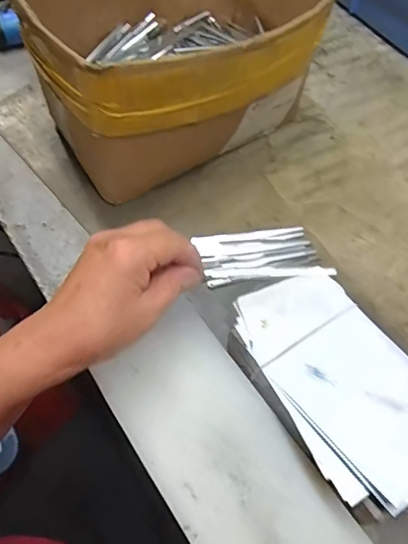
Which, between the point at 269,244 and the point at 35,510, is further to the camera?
the point at 35,510

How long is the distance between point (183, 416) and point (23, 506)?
0.746 ft

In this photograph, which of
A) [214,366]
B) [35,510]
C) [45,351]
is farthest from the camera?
[35,510]

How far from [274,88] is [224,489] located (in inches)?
12.19

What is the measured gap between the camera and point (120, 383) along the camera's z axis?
1.145ft

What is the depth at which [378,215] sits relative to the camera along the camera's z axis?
0.44m

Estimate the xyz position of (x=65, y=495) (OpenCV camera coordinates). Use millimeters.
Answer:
(-136, 218, 477)

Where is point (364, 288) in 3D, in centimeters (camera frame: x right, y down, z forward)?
(13.9, 1.4, 40.7)

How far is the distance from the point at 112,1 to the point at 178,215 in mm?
210

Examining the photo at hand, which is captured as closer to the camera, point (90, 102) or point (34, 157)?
point (90, 102)

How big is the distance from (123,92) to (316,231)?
0.709 ft

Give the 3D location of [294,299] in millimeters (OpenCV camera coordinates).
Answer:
(67, 20, 350)

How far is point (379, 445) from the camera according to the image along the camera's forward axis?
0.30 meters

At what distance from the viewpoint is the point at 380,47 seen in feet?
1.82

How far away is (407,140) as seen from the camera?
491 millimetres

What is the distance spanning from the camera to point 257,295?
0.35m

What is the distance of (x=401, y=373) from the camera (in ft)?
1.08

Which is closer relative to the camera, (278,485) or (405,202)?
(278,485)

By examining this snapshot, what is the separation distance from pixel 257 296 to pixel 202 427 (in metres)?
0.10

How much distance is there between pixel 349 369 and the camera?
1.084ft

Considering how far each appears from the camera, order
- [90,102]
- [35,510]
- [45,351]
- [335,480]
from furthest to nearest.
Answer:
[35,510] → [90,102] → [335,480] → [45,351]

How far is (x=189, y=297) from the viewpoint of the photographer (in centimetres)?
39.0

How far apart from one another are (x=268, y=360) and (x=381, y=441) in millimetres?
85
